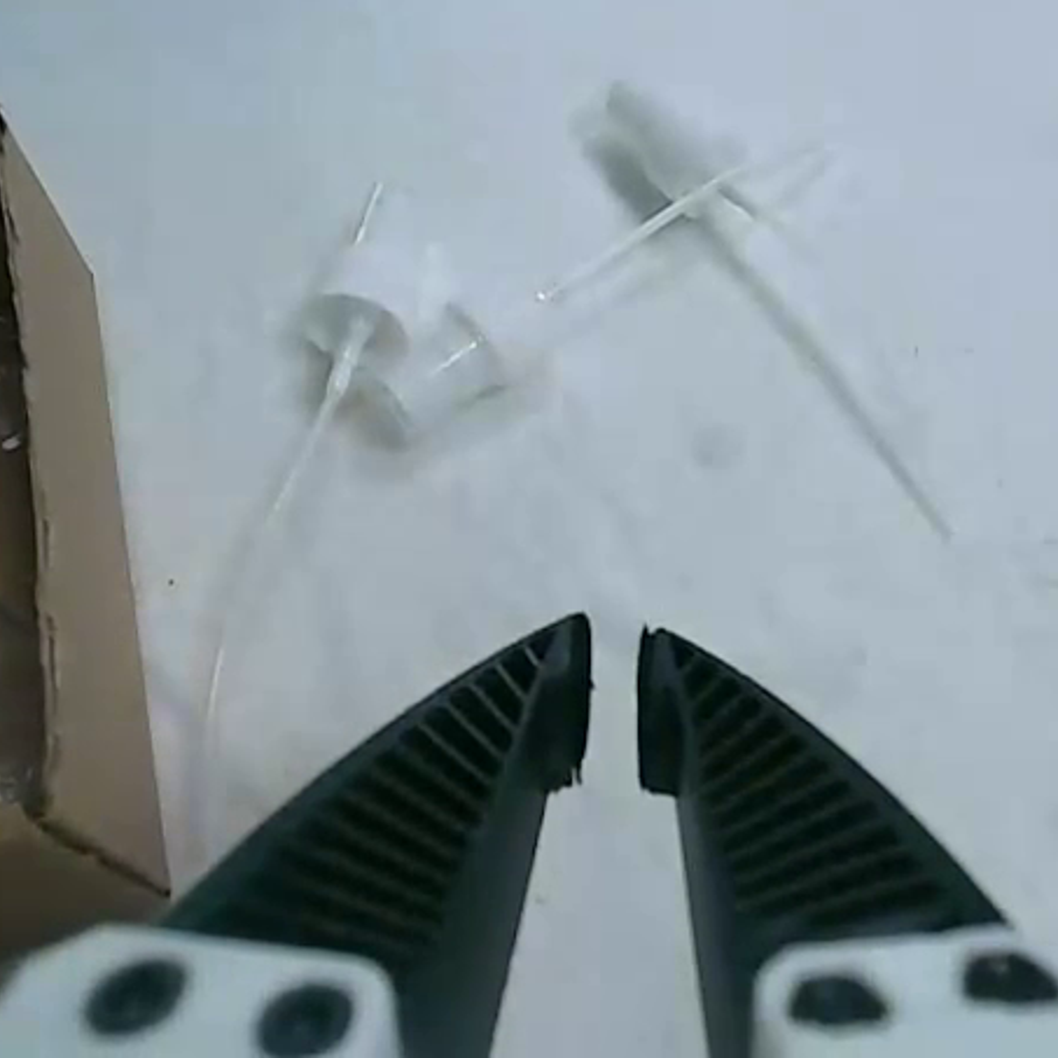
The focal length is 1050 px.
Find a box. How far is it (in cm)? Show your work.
Location: (66, 475)
Endpoints: (30, 169), (30, 947)
Size in the image = 947 − 169 = 778 px
True size ≈ 15.7 cm
Distance from the camera = focal length × true size / size in the image = 1050 × 15.7 / 778 = 21.2 cm
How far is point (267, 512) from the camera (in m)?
0.231
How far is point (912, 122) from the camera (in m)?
0.303
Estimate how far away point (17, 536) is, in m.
0.224
